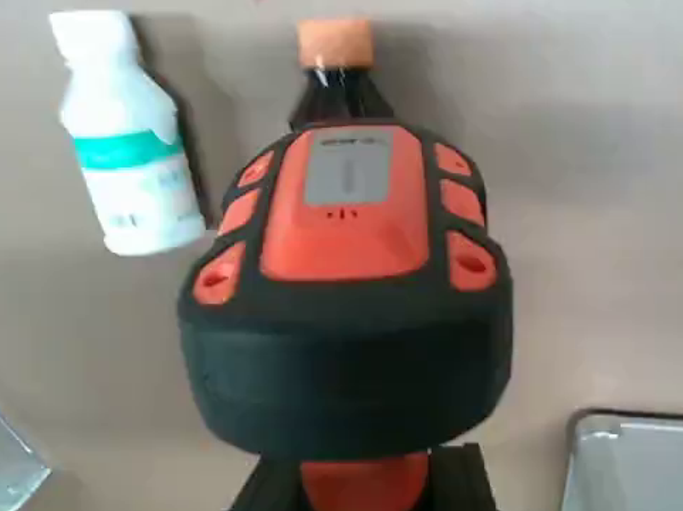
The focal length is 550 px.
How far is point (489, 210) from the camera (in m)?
0.264
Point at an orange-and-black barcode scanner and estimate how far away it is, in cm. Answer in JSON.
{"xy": [347, 293], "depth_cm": 8.0}
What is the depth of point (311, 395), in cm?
7.6
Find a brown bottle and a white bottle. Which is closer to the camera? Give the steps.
Brown bottle: at (335, 46), depth ≈ 20.4 cm
White bottle: at (122, 136), depth ≈ 22.5 cm
Depths: 20.4 < 22.5
Closer: brown bottle
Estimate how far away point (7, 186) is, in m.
0.290
